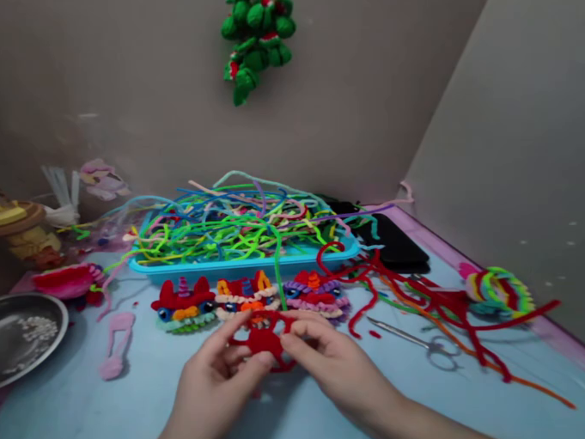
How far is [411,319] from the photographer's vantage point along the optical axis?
409 mm

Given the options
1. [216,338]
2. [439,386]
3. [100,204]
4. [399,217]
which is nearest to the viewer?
[216,338]

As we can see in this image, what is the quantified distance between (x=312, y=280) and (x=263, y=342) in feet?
0.445

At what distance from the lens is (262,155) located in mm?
500

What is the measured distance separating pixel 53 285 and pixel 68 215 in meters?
0.204

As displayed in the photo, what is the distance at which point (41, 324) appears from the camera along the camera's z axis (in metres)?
0.319

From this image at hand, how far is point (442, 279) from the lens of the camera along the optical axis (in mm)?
486

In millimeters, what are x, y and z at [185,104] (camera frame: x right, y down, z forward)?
(-173, -248, 410)

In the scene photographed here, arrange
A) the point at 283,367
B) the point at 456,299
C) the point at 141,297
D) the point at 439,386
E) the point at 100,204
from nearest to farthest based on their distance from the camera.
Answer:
1. the point at 283,367
2. the point at 439,386
3. the point at 141,297
4. the point at 456,299
5. the point at 100,204

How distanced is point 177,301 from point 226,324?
0.118m

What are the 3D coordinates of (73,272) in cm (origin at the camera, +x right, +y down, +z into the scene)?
(-30.7, 10.1, 32.9)

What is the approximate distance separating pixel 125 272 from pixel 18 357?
0.610 ft

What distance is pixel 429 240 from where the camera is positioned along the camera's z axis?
23.12 inches

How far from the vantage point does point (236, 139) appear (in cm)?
46.5

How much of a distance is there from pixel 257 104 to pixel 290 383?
524 millimetres

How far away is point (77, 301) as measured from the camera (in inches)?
14.35

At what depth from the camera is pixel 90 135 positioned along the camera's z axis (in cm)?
37.1

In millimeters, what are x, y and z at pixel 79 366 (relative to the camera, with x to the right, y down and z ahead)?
(-259, 241, 287)

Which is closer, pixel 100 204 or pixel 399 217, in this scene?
pixel 100 204

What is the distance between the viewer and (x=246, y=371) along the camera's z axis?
24.4 cm

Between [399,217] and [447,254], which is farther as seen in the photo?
[399,217]

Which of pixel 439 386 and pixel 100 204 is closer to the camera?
pixel 439 386

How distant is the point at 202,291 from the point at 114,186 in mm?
308
